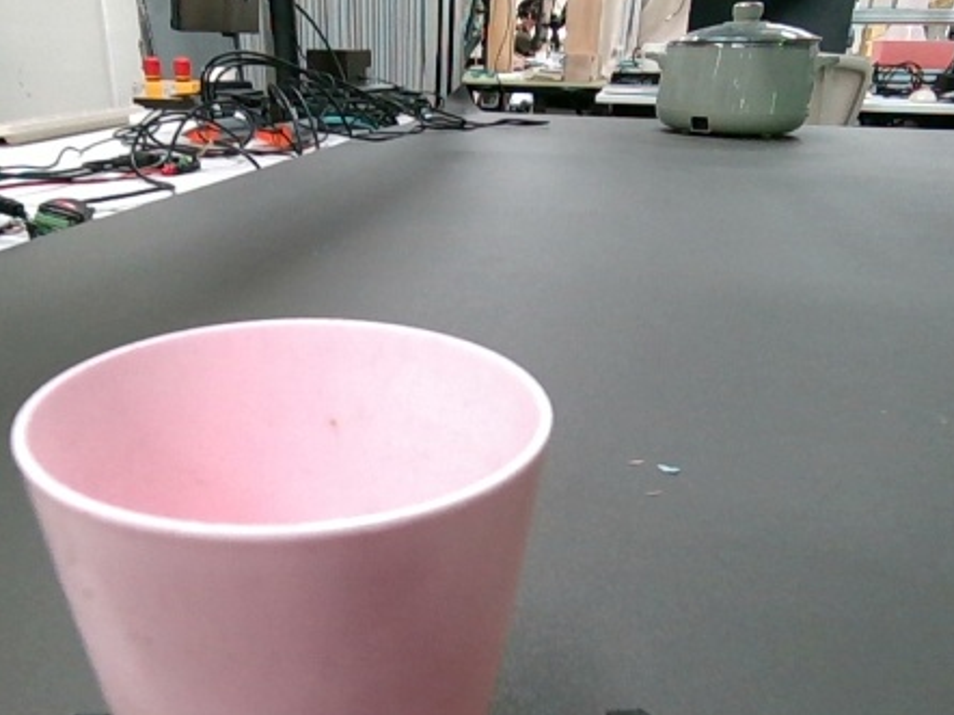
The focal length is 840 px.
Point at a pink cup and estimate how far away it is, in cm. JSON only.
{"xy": [285, 508], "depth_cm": 16.3}
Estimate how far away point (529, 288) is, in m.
0.490
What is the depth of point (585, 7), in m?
2.876
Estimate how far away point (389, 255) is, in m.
0.553
